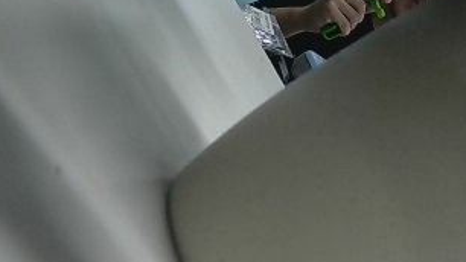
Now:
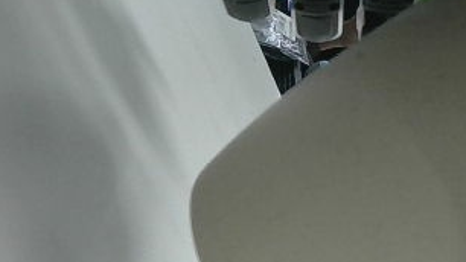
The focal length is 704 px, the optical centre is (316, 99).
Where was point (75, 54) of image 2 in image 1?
[140, 84]
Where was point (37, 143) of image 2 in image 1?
[139, 192]
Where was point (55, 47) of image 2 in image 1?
[123, 81]
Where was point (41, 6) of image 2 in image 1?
[101, 38]
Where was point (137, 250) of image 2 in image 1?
out of view
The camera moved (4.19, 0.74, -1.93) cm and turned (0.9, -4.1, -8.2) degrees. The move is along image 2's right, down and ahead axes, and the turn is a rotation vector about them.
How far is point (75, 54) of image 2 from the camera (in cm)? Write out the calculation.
Match in image 1: (140, 84)
Lens distortion: small
With the camera's turn undone = (140, 84) rotated by (-0.9, 4.1, 8.2) degrees = (196, 74)
Parallax in x = 196 − 75 = 121 px
Pixels from centre = 196 − 316 = -120 px
Depth = (focal length × move right − pixels from centre × move ahead) / parallax = (704 × 4.19 − (-120) × (-1.93)) / 121 = (2949.76 − 231.6) / 121 = 2718.16 / 121 = 22.5 cm
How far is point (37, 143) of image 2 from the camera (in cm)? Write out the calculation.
Match in image 1: (139, 192)
Lens distortion: small
With the camera's turn undone = (139, 192) rotated by (-0.9, 4.1, 8.2) degrees = (179, 179)
Parallax in x = 179 − 37 = 142 px
Pixels from centre = 179 − 316 = -137 px
Depth = (focal length × move right − pixels from centre × move ahead) / parallax = (704 × 4.19 − (-137) × (-1.93)) / 142 = (2949.76 − 264.41) / 142 = 2685.35 / 142 = 18.9 cm
